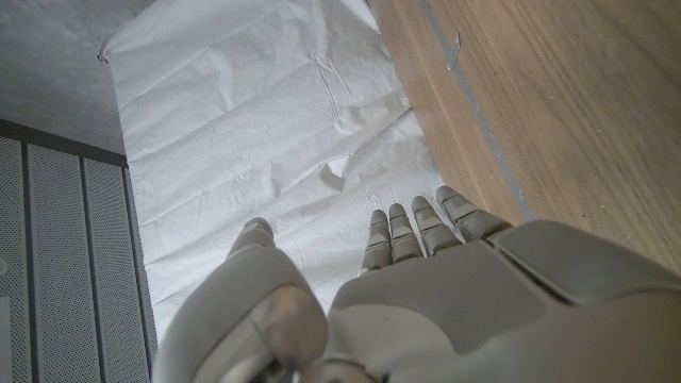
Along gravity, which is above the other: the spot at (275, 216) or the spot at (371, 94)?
The spot at (275, 216).
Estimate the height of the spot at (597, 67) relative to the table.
Roughly 0 mm.
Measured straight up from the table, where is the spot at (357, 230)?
Roughly 226 mm.
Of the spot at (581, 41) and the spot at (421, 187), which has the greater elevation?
The spot at (421, 187).
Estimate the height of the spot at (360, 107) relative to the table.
Roughly 117 mm.
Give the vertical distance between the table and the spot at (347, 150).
Roughly 186 mm.
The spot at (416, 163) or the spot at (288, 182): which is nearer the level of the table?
The spot at (416, 163).
